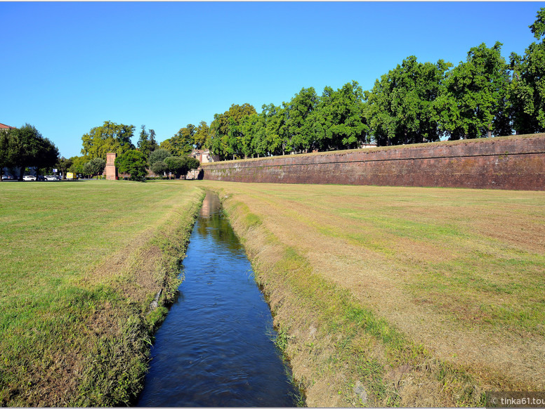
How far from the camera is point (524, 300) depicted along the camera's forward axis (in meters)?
5.96

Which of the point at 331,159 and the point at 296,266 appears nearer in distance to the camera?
the point at 296,266

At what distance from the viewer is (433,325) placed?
521 cm

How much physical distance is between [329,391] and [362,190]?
3249 cm

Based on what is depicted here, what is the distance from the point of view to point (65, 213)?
1634 centimetres

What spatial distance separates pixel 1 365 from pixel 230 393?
2.96 metres

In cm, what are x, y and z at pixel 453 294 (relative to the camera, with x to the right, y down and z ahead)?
(328, 162, 638)

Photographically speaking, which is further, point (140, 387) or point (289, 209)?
point (289, 209)

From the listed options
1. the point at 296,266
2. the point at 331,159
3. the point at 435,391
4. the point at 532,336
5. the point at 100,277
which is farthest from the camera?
the point at 331,159

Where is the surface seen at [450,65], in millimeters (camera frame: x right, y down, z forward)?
(24152, -18804, 47740)

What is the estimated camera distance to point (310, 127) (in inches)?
2612

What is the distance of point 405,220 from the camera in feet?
48.3

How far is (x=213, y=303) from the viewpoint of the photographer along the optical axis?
29.5 ft

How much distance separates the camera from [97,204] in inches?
847

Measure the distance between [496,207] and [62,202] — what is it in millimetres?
24735

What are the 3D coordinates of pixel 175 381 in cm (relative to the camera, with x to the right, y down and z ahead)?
(-154, 280, 564)

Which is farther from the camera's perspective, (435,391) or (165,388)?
(165,388)

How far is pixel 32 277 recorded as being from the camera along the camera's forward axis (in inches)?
278

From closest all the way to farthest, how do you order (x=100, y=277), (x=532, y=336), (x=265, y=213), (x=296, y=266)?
(x=532, y=336), (x=100, y=277), (x=296, y=266), (x=265, y=213)

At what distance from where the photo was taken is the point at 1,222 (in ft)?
42.9

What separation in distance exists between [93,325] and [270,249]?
665cm

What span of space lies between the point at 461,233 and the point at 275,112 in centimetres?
7123

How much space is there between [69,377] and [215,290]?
546cm
